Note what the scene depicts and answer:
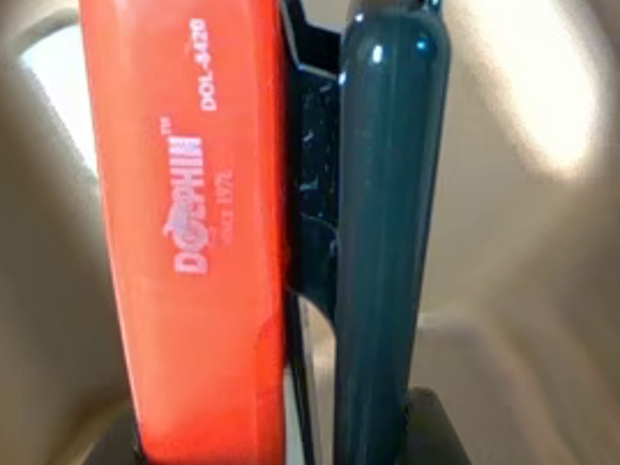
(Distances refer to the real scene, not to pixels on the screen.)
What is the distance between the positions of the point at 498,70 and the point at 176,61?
289 millimetres

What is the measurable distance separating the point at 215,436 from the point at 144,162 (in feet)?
0.090

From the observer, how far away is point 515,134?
33.0 centimetres

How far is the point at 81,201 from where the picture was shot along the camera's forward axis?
0.319m

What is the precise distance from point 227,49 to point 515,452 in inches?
12.44

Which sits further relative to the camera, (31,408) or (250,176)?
(31,408)

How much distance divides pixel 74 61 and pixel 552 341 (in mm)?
242

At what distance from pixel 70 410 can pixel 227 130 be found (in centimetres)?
28.0

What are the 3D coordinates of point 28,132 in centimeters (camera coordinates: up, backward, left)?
(4.3, -31.6, 12.1)

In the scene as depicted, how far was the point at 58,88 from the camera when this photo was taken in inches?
12.44

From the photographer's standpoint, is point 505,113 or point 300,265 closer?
point 300,265

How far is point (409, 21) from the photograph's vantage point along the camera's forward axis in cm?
6.0

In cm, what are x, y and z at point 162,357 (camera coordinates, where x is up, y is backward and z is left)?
(-1.2, -7.1, 1.4)

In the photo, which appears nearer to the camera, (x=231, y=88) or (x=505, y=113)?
(x=231, y=88)

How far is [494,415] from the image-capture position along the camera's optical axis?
0.337 meters

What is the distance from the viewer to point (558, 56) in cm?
32.4

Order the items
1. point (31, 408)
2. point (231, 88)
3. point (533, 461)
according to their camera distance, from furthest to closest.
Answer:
point (533, 461) → point (31, 408) → point (231, 88)

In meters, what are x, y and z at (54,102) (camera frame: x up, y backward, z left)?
(0.056, -0.316, 0.110)

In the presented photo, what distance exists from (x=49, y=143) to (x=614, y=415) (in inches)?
10.83

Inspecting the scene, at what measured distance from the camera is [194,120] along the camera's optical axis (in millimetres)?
61

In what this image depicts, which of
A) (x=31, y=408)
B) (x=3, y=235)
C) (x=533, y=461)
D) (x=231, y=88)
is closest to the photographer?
(x=231, y=88)

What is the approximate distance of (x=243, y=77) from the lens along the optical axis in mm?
60

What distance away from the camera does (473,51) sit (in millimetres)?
326
